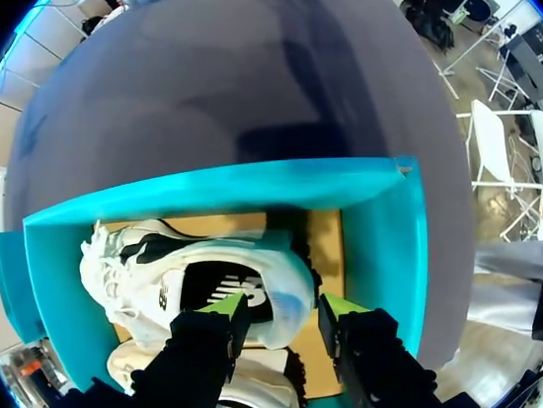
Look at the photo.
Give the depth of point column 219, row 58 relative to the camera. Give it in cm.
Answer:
Depth: 24.7 cm.
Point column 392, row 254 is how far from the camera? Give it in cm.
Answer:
10.6 cm.
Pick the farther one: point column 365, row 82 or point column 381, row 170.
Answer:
The farther one is point column 365, row 82.
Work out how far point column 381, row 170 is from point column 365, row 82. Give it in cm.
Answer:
Straight line: 22.6 cm.
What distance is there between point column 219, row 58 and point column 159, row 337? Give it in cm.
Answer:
Straight line: 33.9 cm.
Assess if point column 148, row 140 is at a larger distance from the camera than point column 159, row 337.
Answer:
Yes.
